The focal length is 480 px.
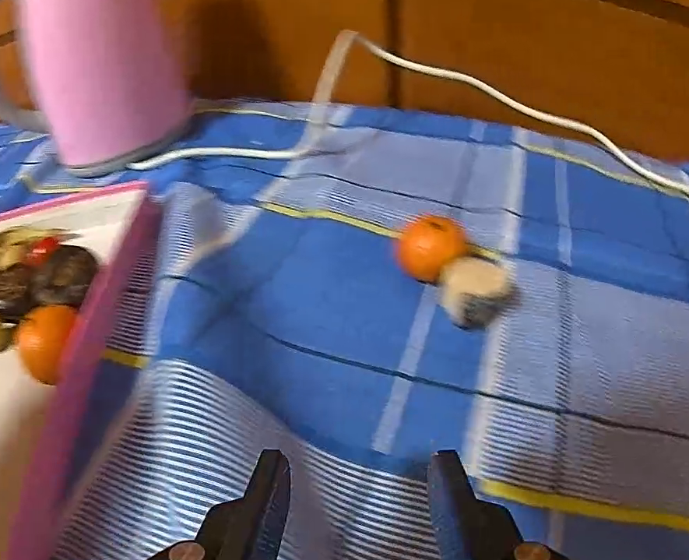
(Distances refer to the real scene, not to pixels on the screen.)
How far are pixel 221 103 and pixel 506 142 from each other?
299mm

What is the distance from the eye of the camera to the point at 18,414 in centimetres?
19.6

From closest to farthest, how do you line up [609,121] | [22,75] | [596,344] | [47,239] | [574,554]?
1. [574,554]
2. [596,344]
3. [47,239]
4. [609,121]
5. [22,75]

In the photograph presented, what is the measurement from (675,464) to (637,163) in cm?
31.3

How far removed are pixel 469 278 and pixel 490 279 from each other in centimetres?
1.1

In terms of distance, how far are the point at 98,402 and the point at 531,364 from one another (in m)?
0.21

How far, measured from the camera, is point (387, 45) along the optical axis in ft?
1.46

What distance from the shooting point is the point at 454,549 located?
0.257ft

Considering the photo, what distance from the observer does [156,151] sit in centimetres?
40.6

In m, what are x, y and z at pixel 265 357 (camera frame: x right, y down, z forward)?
(-0.038, 0.036, 0.224)

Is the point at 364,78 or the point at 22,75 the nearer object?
the point at 364,78

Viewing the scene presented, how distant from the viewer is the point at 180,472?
6.14 inches

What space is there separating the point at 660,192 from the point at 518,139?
135 millimetres

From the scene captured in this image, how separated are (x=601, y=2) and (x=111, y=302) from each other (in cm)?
46.3

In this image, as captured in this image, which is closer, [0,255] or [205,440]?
[205,440]

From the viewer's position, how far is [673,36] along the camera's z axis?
0.33 m

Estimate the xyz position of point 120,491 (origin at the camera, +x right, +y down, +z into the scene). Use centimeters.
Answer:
(-9.3, 8.4, 16.7)

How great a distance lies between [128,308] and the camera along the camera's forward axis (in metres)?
0.25

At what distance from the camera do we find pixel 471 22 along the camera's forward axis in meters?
0.40

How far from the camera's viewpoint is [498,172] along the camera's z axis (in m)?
0.36

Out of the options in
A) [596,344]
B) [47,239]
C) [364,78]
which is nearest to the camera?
[596,344]

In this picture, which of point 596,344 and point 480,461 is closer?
point 480,461

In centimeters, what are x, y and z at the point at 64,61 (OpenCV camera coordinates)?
(-23.7, -19.4, 32.8)
